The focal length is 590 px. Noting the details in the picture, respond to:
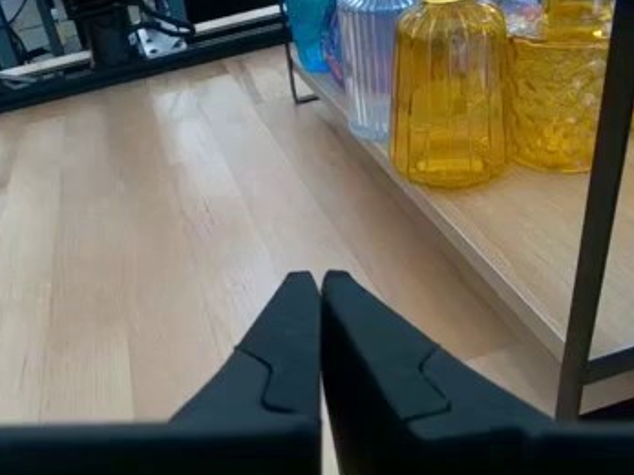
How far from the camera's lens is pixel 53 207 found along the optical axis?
18.14 inches

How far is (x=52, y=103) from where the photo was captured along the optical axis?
2.175 feet

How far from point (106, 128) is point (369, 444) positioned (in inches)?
22.32

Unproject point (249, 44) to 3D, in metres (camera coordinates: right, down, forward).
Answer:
(-0.085, -0.239, 0.717)

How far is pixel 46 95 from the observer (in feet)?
2.194

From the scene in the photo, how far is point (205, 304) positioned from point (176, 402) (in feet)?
0.232

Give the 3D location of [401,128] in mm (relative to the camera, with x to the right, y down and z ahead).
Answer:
(46, -61, 335)

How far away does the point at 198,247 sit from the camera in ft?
1.288

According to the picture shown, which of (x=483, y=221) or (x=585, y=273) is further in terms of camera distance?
(x=483, y=221)

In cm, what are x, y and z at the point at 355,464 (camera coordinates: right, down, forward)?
(0.5, 3.0, 8.1)

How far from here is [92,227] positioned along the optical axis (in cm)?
42.7

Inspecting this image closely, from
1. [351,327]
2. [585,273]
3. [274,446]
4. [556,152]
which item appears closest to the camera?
[274,446]

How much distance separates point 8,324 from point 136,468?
14.27 inches

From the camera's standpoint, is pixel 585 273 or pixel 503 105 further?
pixel 503 105

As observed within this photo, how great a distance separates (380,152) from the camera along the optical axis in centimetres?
37.8

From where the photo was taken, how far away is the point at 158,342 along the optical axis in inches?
12.71

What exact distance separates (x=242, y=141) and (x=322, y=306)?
441 millimetres

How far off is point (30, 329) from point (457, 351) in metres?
0.242

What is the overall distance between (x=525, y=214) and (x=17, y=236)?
1.160 feet

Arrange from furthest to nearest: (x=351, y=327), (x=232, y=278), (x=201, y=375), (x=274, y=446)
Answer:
(x=232, y=278), (x=201, y=375), (x=351, y=327), (x=274, y=446)

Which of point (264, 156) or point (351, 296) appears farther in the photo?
point (264, 156)

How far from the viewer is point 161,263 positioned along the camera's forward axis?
0.381 metres

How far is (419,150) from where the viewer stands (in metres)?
0.332
